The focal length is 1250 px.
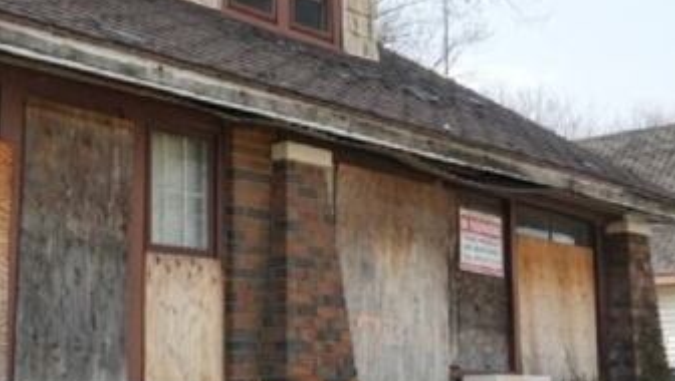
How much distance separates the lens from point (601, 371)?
39.3ft

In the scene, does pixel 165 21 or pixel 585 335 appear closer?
pixel 165 21

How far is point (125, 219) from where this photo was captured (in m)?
7.79

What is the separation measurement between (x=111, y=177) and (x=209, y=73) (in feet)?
3.09

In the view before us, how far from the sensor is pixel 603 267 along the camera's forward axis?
39.9 ft

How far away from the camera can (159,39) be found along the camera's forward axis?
788cm

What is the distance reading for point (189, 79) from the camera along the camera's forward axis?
7342mm

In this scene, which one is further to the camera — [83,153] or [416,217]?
[416,217]

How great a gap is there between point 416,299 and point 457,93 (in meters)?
3.37

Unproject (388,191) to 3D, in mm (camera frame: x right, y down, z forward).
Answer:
(392, 9, 9688)

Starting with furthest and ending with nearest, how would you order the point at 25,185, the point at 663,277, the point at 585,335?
the point at 663,277, the point at 585,335, the point at 25,185

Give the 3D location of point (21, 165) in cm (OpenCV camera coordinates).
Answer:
(-185, -15, 721)

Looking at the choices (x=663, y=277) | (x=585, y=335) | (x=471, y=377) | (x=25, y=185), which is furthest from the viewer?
(x=663, y=277)

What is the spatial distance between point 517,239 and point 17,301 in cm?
524

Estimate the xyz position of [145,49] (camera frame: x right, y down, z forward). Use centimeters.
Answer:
(-110, -81, 710)

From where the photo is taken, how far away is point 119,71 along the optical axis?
6.95 meters

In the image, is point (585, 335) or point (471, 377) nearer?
point (471, 377)

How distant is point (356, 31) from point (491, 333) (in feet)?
10.7

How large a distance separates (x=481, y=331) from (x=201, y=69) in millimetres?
4229

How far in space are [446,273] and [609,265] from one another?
2583 millimetres

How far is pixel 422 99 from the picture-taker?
11.0 metres

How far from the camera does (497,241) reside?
35.4ft

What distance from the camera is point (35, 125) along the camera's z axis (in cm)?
734
